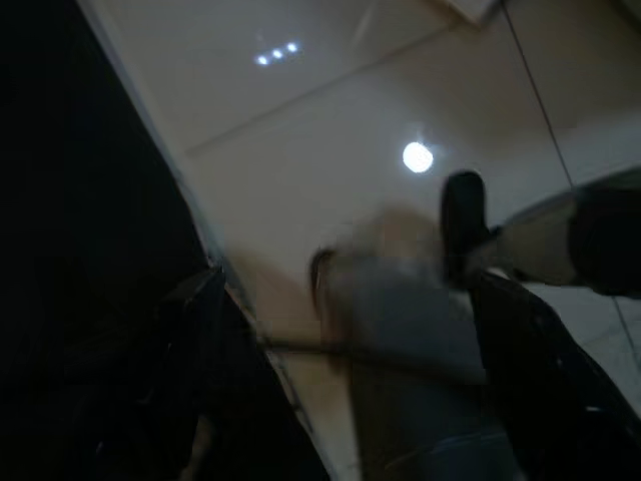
Seen from the camera, point (335,123) lies at a depth of 60.6 centimeters.
Depth-wise, point (136,119) exceeds point (493,301) by 45.8 centimeters.
The distance between the lens and point (153,92) is 55.9 centimeters.
Point (483,170) is at a depth of 63.7 centimeters.
Point (100,77) is at a depth of 53.4 centimeters.
The distance from the camera to point (283,398) is 59.8 centimeters.
